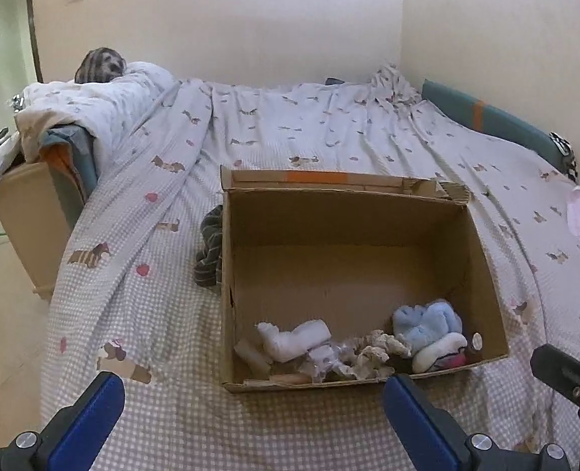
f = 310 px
pixel (375, 239) range from camera:
0.394 m
depth at pixel (367, 259):
0.396 m
depth at pixel (109, 184):
0.525 m
pixel (406, 389) camera distance:
0.090 m
pixel (338, 248) depth estimate:
0.399 m
3D dist pixel (406, 389) to pixel (375, 239):
0.316 m
